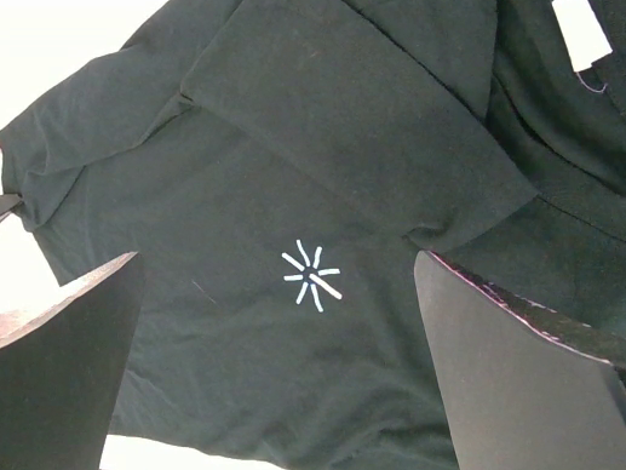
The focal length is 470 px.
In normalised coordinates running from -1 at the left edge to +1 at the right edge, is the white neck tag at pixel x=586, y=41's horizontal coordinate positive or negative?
positive
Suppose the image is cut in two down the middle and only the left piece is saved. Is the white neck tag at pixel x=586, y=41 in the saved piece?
no
